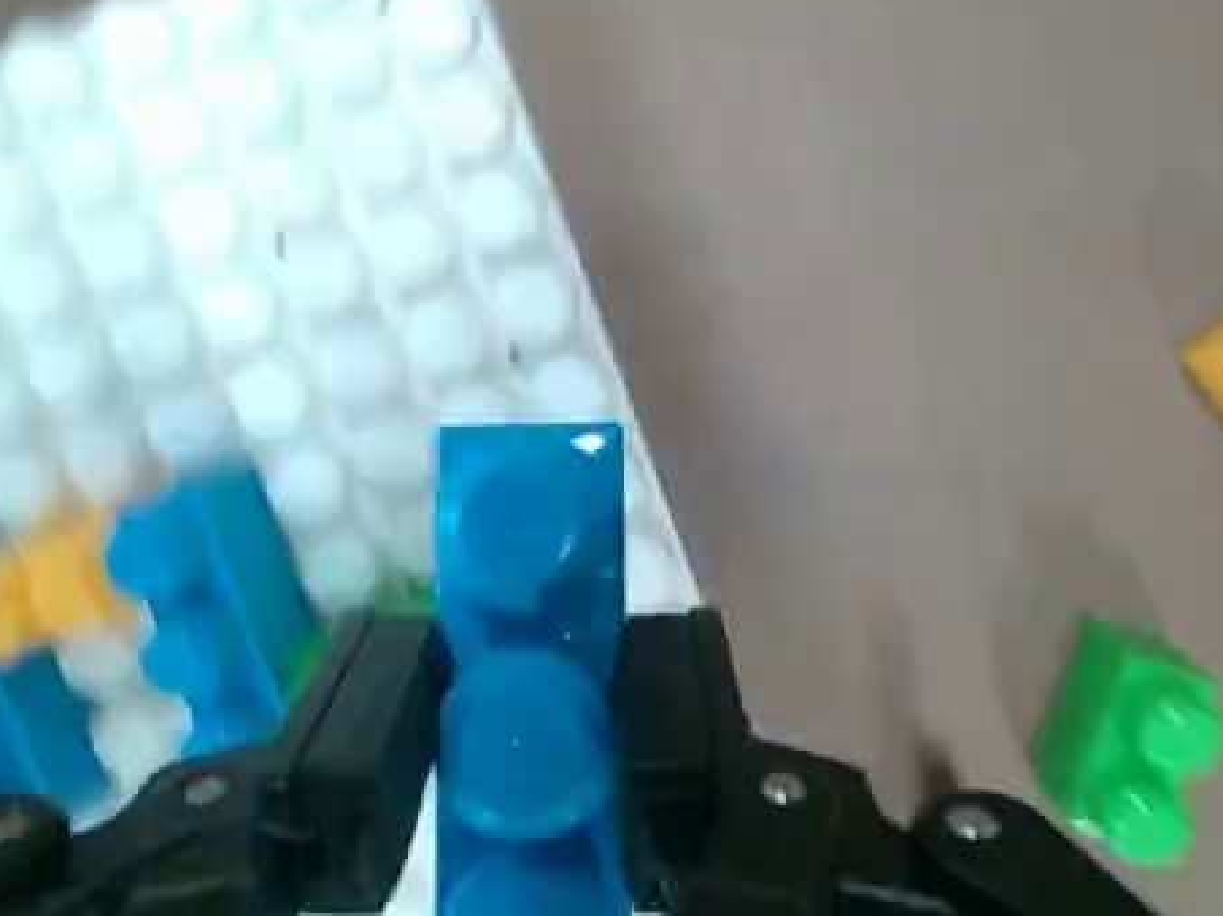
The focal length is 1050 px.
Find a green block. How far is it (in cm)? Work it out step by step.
Position in the image: (1135, 725)
Opposite edges: (1048, 713), (1202, 773)
Size in pixels = √((1202 - 1048)² + (773 - 713)²) = 165 px
Actual size ≈ 5.7 cm
Distance = focal length · actual size / size in pixels = 1050 · 5.7 / 165 = 36.3 cm
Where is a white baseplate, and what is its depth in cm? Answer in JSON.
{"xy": [233, 209], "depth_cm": 34.2}
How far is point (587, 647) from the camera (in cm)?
13.4
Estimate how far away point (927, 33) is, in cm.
35.7
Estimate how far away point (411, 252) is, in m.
0.340
